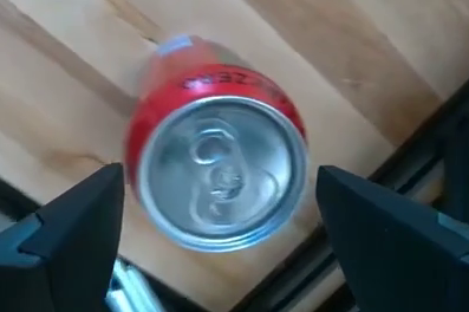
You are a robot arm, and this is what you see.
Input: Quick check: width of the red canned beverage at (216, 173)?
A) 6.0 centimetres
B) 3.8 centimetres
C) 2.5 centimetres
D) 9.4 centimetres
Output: A
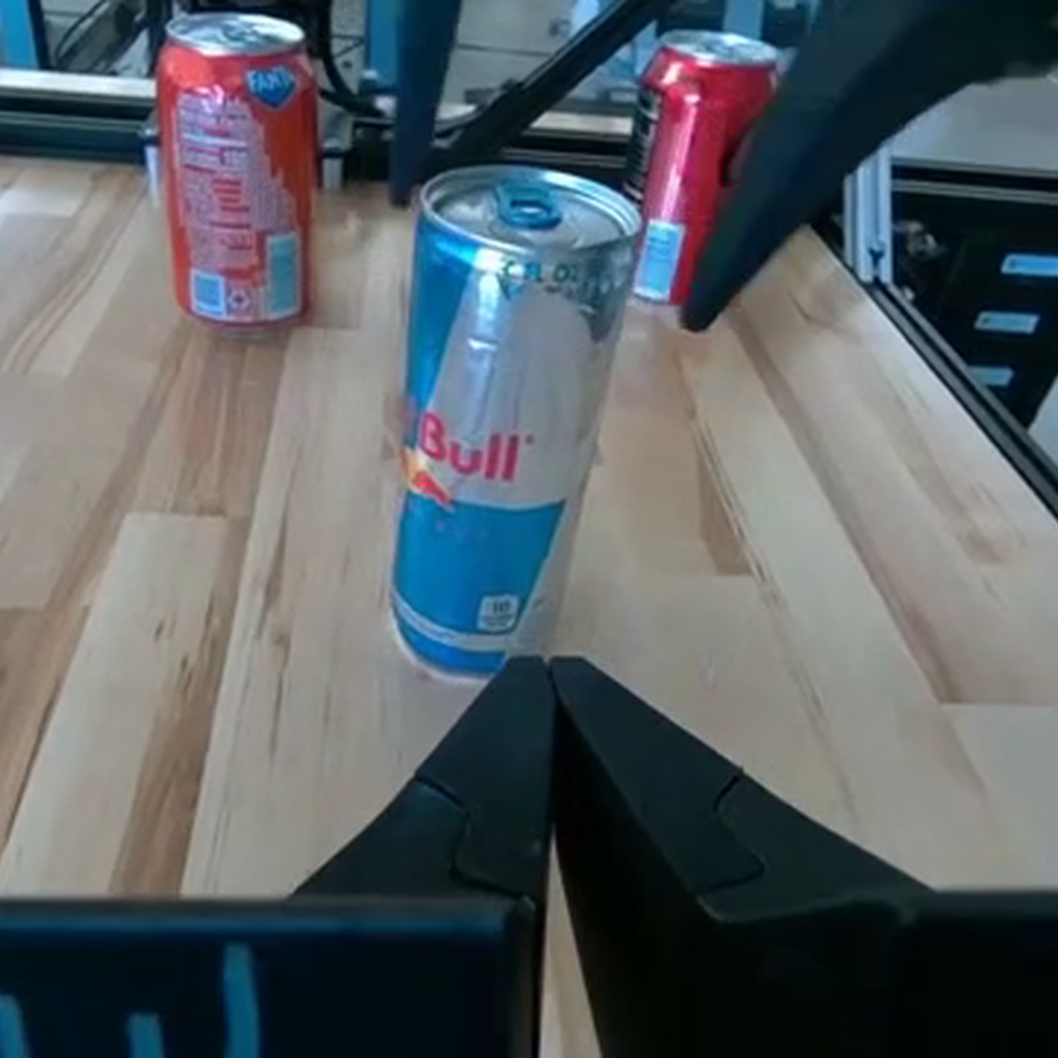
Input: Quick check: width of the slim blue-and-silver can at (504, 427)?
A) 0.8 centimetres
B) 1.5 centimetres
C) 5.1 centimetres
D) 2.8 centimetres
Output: C
